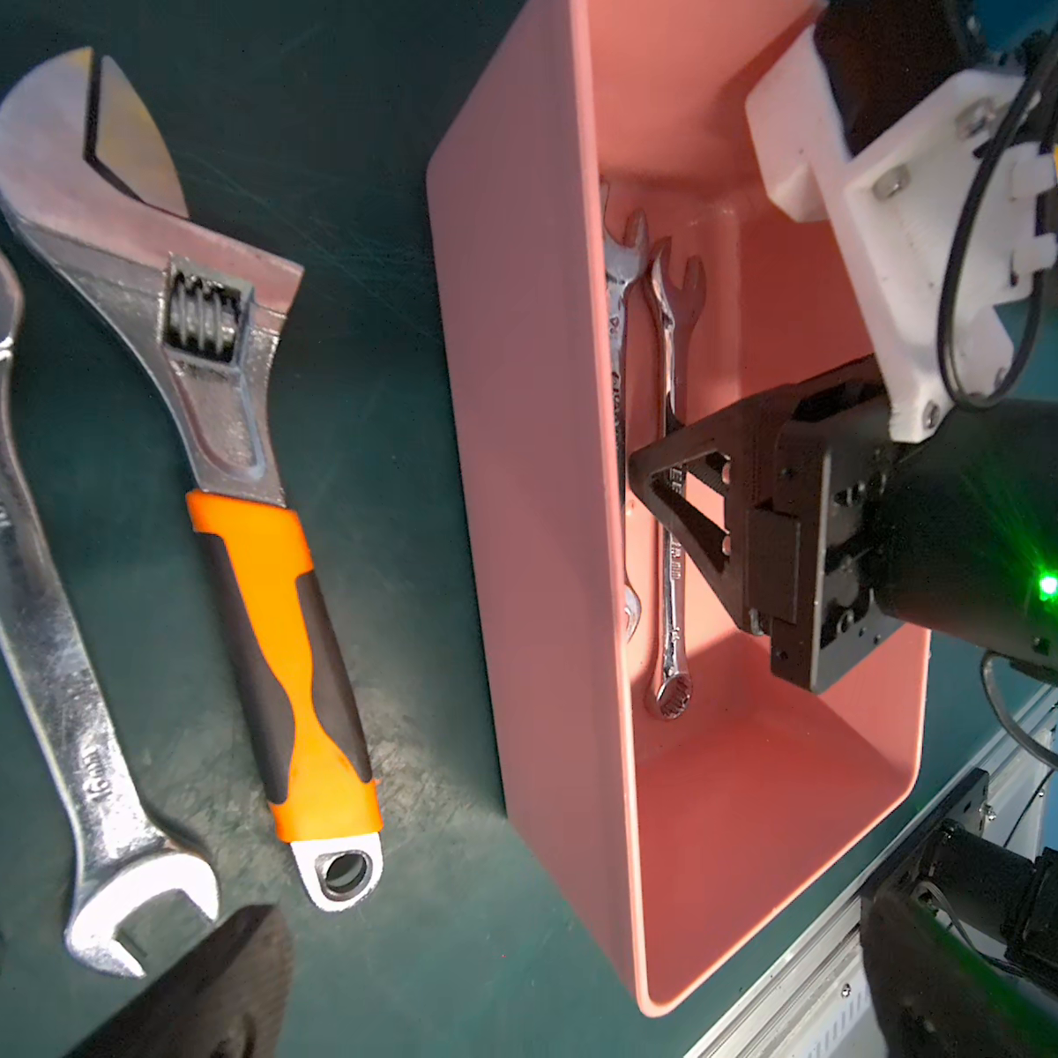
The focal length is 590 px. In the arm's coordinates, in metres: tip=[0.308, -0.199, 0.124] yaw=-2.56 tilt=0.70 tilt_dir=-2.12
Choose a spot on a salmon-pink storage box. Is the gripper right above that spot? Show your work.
Salmon-pink storage box: pixel (688, 821)
Where the gripper would land: (364, 667)
Offset right in the picture ~ 0.105 m
Offset up in the picture ~ -0.071 m
Picture right, in the arm's axes = (cos(yaw), sin(yaw)) = (cos(-2.56), sin(-2.56)) = (-0.836, -0.549)
Picture up, in the arm's axes = (-sin(yaw), cos(yaw)) = (0.549, -0.836)
Move = offset right * picture right + offset up * picture up = 0.105 * (-0.836, -0.549) + (-0.071) * (0.549, -0.836) = (-0.127, 0.002) m
Target = tip + move = (0.308, -0.199) + (-0.127, 0.002) = (0.181, -0.197) m
Distance to move = sqrt((-0.127)**2 + 0.002**2) = 0.127 m
Lined up (within 0.02 m)? 0.127 >= 0.02, so no
